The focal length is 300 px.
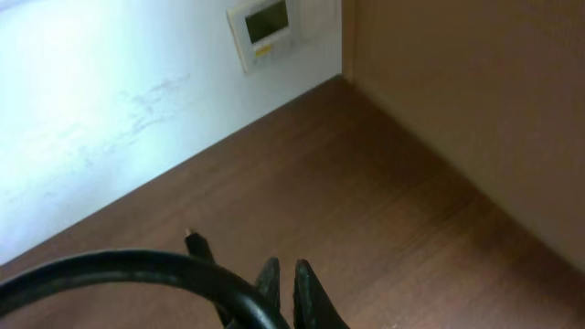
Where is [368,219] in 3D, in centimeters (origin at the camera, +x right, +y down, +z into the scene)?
(14.2, 10.1, 53.2)

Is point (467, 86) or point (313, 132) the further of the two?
point (313, 132)

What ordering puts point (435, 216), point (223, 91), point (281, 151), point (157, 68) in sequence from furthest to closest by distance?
point (281, 151) → point (223, 91) → point (435, 216) → point (157, 68)

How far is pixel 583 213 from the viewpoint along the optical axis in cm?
40.7

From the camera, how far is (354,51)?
0.668m

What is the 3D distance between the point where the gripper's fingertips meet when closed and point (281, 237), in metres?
0.451

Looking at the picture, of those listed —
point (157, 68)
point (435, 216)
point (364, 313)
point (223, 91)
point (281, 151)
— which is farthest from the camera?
point (281, 151)

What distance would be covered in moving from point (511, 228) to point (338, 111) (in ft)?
1.290

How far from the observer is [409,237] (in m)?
0.506

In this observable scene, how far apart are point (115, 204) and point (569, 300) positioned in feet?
2.633

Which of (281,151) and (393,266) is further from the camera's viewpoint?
(281,151)

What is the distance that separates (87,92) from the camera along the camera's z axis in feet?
1.461

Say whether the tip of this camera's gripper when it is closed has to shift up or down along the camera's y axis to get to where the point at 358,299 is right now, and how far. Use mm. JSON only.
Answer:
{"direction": "down", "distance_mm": 179}

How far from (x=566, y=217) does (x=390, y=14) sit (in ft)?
1.389

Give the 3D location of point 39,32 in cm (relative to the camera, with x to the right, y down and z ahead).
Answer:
(-31.2, -16.3, 36.7)

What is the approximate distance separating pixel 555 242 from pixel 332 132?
0.424 m

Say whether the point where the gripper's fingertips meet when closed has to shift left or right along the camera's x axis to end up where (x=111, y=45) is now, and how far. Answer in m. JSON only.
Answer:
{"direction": "left", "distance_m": 0.255}

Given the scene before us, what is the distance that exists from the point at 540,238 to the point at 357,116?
39.1 centimetres

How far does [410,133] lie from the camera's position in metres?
0.622

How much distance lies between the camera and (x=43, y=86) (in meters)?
0.407

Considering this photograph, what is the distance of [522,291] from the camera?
441 mm

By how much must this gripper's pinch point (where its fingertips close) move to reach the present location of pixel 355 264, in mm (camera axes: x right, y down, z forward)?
(109, 134, 398)

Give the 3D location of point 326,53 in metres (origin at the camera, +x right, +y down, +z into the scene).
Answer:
(0.085, -0.253, 0.683)

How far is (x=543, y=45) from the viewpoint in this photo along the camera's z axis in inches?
13.70

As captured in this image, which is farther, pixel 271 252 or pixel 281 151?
pixel 281 151

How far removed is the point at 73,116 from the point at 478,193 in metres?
0.694

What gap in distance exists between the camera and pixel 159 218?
0.586 metres
